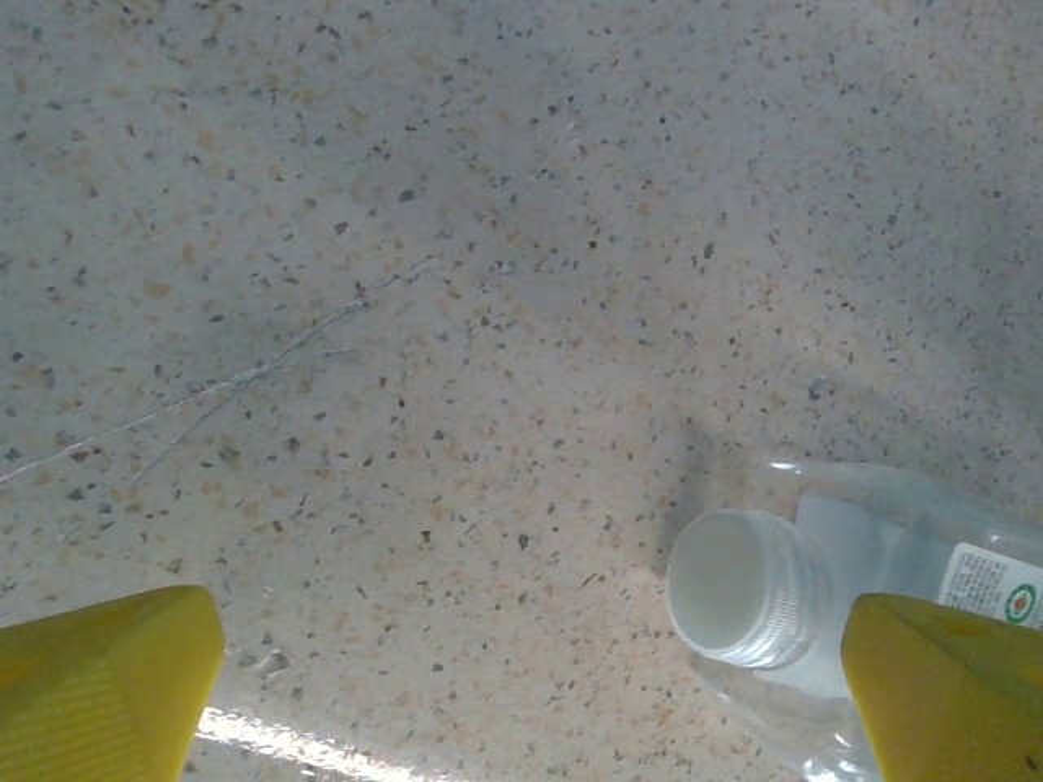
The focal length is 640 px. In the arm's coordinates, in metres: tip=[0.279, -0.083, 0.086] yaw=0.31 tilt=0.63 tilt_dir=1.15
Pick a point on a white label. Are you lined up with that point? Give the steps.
White label: pixel (994, 585)
Spot straight below the gripper: (402, 518)
Offset right in the image ≈ 0.153 m
Offset up in the image ≈ -0.023 m
Image right, in the arm's axes = (cos(yaw), sin(yaw)) = (cos(0.31), sin(0.31)) = (0.952, 0.305)
Image up, in the arm's axes = (-sin(yaw), cos(yaw)) = (-0.305, 0.952)
Move = offset right * image right + offset up * image up = 0.153 * (0.952, 0.305) + (-0.023) * (-0.305, 0.952) = (0.153, 0.025) m
New position = tip + move = (0.279, -0.083) + (0.153, 0.025) = (0.432, -0.058) m
Length of the move = sqrt(0.153^2 + 0.025^2) = 0.155 m
Lined up (within 0.02 m)? 0.155 >= 0.02, so no
